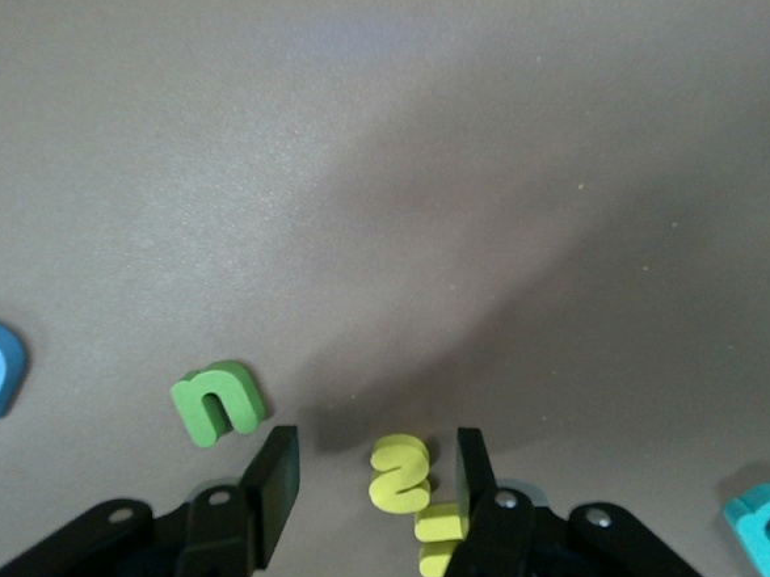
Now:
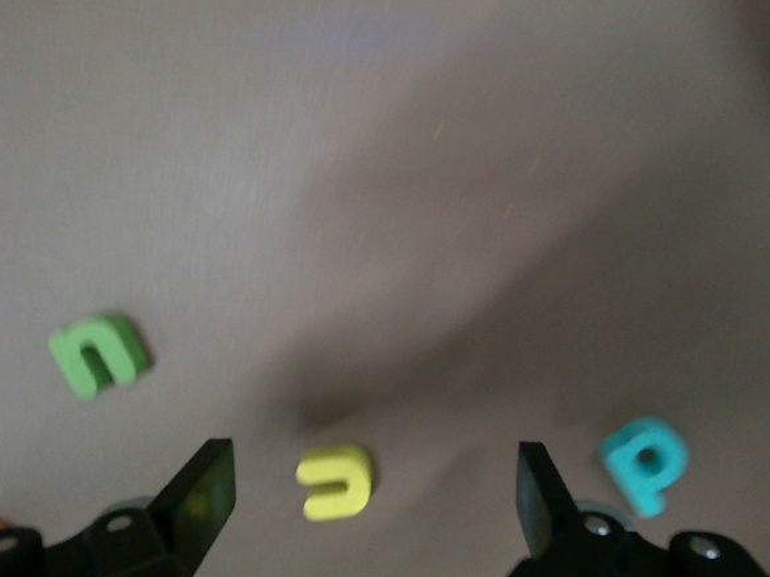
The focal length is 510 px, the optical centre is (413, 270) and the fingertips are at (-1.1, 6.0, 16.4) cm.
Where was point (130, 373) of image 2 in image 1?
[252, 420]
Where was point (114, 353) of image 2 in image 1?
[235, 399]
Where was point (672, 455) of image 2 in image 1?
out of view
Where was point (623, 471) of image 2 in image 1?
[752, 537]
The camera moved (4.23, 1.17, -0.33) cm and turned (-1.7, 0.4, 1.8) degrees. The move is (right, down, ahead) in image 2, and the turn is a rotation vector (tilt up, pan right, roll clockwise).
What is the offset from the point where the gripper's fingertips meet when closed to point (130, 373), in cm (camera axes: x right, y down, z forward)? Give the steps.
Same point in image 1: (252, 420)
Lens distortion: small
Without the rotation = (252, 420) rotated by (1.7, -0.4, -1.8) degrees = (254, 409)
Disparity in x = 254 - 130 = 124 px
Pixels from centre = 254 - 413 = -159 px
Depth = (focal length · move right - pixels from centre · move ahead) / disparity = (510 · 4.23 - (-159) · (-0.33)) / 124 = (2157.3 - 52.47) / 124 = 2104.83 / 124 = 17.0 cm
Right of the camera ≈ -9.6 cm
Down from the camera ≈ 3.5 cm
Offset = (right, down, depth) - fingertips = (-9.6, 3.5, 17.0) - (-1.1, 6.0, 16.4) = (-8.5, -2.5, 0.6) cm
Between the fingers? no
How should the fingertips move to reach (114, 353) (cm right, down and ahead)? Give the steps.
Same point in image 1: (235, 399)
Lens distortion: small
Without the rotation = (235, 399) rotated by (1.7, -0.4, -1.8) degrees = (236, 389)
Disparity in x = 236 - 114 = 122 px
Pixels from centre = 236 - 413 = -177 px
Depth = (focal length · move right - pixels from centre · move ahead) / disparity = (510 · 4.23 - (-177) · (-0.33)) / 122 = (2157.3 - 58.41) / 122 = 2098.89 / 122 = 17.2 cm
Right of the camera = (x - centre x) · depth / focal length = (114 - 413) · 17.2 / 510 = -10.1 cm
Down from the camera = (y - centre y) · depth / focal length = (353 - 270) · 17.2 / 510 = 2.8 cm
Offset = (right, down, depth) - fingertips = (-10.1, 2.8, 17.2) - (-1.1, 6.0, 16.4) = (-9.0, -3.2, 0.8) cm
Between the fingers? no
